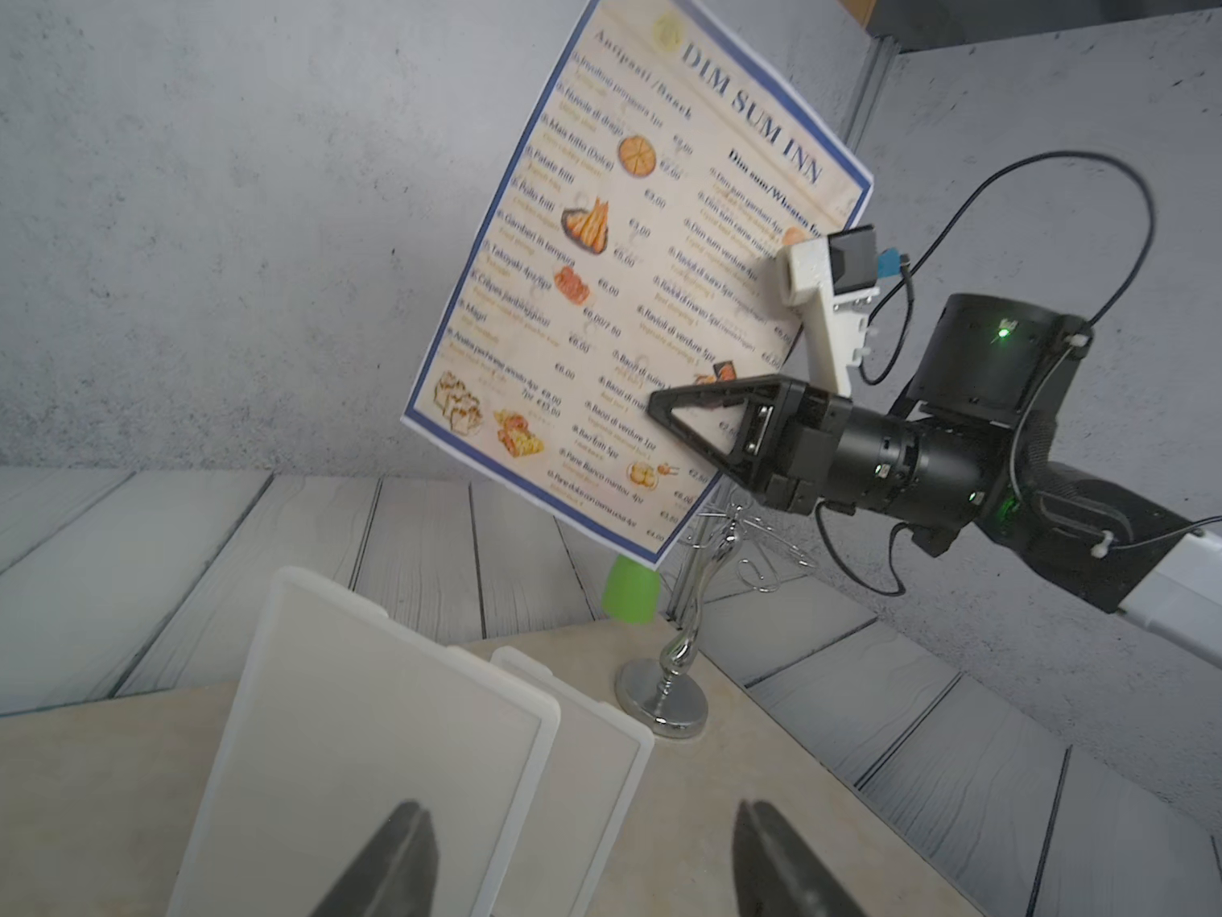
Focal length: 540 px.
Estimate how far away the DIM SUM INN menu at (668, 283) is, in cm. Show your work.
Physical span ≈ 18.9 cm
Endpoints: (496, 193), (789, 347)
Span in pixels = √((789 − 496)² + (347 − 193)²) = 331 px
Distance = focal length × physical span / span in pixels = 540 × 18.9 / 331 = 30.8 cm
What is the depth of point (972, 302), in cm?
29.9
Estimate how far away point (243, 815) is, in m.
0.369
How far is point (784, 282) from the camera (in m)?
0.306
